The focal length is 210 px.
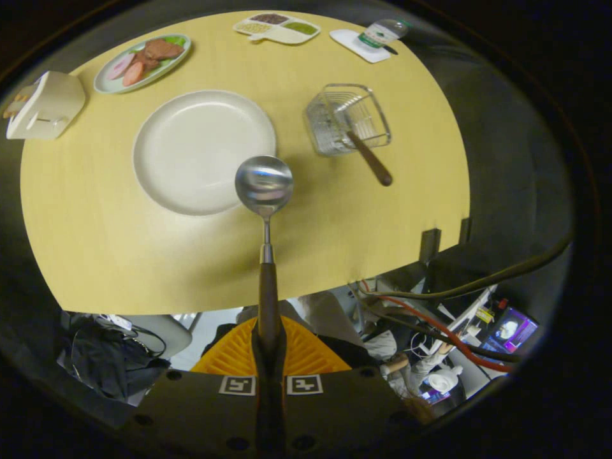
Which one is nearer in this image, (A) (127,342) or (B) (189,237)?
(B) (189,237)

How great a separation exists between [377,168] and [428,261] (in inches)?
13.51

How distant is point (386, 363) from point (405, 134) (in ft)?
3.48

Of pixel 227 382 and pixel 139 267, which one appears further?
pixel 139 267

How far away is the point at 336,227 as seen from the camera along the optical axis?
347mm

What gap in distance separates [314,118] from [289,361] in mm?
315

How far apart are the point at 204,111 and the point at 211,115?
0.01m

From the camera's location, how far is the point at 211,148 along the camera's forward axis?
26.2 centimetres

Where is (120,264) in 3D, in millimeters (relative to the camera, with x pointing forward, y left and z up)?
(256, 325, -70)

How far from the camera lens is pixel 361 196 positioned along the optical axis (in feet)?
1.14

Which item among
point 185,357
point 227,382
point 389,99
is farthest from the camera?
point 185,357

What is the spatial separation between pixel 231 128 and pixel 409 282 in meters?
1.23

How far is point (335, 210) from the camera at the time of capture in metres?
0.34

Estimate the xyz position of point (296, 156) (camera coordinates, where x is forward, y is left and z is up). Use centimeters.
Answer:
(30.4, 1.2, 12.9)

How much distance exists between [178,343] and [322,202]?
0.85 meters

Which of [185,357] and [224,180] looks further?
[185,357]

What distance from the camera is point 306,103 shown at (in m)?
0.29

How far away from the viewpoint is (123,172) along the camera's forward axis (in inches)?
9.05

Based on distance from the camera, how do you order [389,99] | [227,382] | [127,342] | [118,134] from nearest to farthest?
[227,382], [118,134], [389,99], [127,342]

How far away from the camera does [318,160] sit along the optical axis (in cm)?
31.5

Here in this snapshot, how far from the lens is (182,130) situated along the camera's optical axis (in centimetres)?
23.9

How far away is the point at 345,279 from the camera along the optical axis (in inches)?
14.81

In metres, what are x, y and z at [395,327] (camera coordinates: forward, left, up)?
(0.860, -0.467, -0.540)
